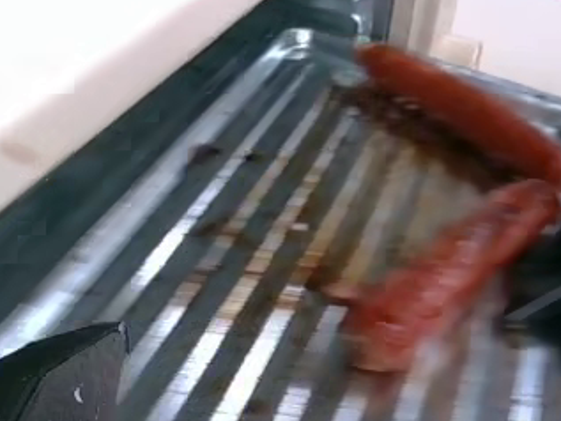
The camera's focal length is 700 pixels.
Depth of point 515,352 from the viewer (centimeters)? No need to be exact. Spell it out. Seventeen centimetres.
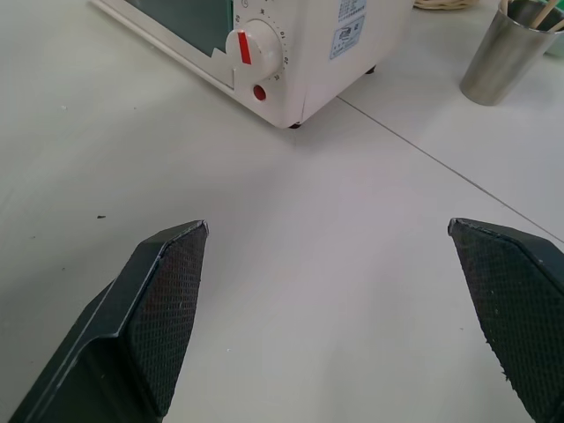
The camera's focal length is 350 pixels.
Depth of point 204,43 from the viewer (centimeters)? No need to be exact. Spell it out. Twenty-eight centimetres.
